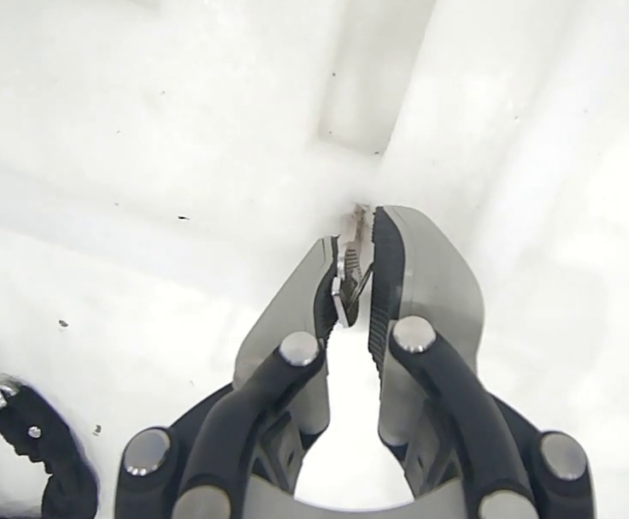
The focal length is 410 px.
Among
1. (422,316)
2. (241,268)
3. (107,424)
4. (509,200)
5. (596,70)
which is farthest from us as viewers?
(107,424)

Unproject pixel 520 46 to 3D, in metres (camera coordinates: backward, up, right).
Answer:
(-0.122, 0.071, 0.067)

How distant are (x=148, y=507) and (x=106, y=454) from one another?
10.74 inches

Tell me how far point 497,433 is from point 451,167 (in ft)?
0.342

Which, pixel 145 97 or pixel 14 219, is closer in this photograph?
pixel 145 97

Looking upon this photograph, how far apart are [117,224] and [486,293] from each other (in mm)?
171

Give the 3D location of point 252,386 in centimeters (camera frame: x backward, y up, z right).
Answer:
(-8.3, -2.5, -1.2)

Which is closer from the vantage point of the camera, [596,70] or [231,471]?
[231,471]

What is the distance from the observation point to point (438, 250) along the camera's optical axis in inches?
3.94

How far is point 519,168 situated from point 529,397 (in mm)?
117

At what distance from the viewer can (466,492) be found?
6.4 cm

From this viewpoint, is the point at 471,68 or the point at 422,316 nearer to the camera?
the point at 422,316

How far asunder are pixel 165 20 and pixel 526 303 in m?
0.179

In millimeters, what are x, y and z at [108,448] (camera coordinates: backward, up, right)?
(-293, -126, -138)

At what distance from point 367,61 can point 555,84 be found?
0.065m

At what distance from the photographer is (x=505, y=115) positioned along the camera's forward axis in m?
0.134

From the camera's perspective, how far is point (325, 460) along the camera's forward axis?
0.812 feet

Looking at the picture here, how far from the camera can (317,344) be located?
89 millimetres

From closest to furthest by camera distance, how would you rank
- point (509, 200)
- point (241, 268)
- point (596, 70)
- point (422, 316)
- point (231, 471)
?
point (231, 471)
point (422, 316)
point (596, 70)
point (509, 200)
point (241, 268)

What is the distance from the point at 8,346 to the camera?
26.7 cm

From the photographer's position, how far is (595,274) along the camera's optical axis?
15.2 cm

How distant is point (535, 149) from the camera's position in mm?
136

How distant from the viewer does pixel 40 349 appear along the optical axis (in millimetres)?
260
